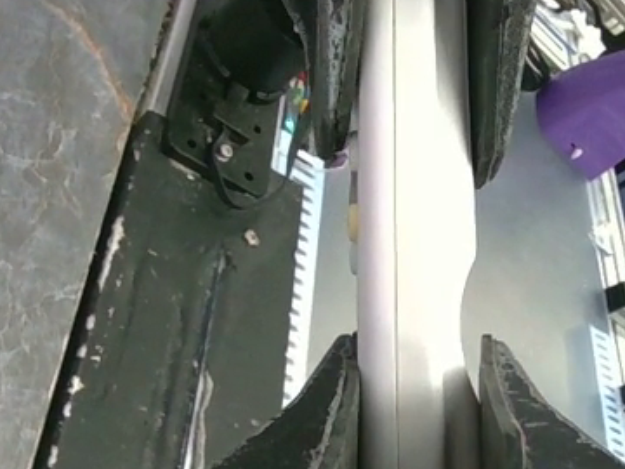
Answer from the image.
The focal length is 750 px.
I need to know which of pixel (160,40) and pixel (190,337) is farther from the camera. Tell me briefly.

Seen from the camera, of pixel (160,40) and pixel (190,337) the further one is pixel (160,40).

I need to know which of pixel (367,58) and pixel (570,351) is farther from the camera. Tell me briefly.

Seen from the camera, of pixel (367,58) and pixel (570,351) the further one is pixel (570,351).

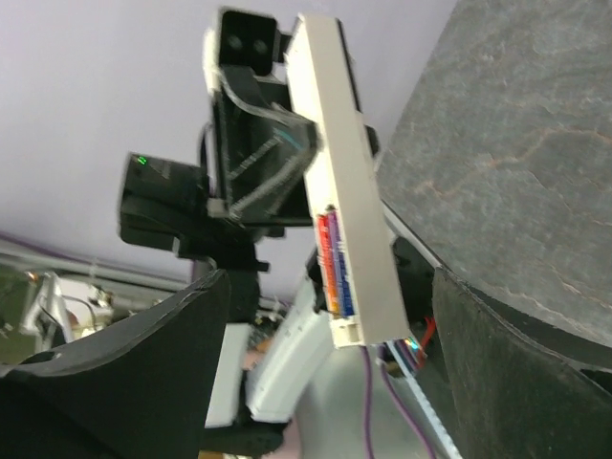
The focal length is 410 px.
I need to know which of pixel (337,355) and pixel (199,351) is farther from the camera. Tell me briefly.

Seen from the camera, of pixel (337,355) and pixel (199,351) the further one is pixel (337,355).

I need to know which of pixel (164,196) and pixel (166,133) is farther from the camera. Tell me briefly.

Seen from the camera, of pixel (164,196) and pixel (166,133) the further one is pixel (166,133).

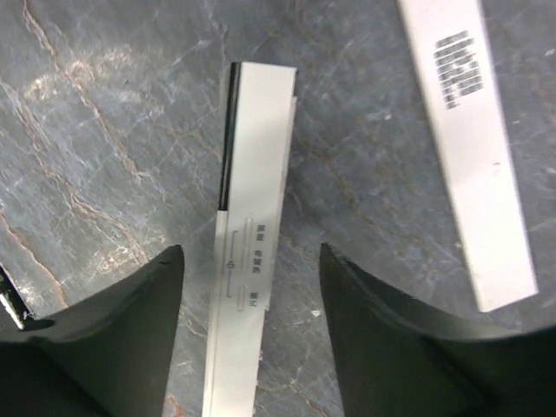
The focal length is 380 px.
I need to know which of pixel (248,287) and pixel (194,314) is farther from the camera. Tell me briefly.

Seen from the camera, of pixel (248,287) and pixel (194,314) the further one is pixel (194,314).

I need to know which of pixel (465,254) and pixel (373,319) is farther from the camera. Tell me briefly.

Seen from the camera, of pixel (465,254) and pixel (373,319) the further one is pixel (465,254).

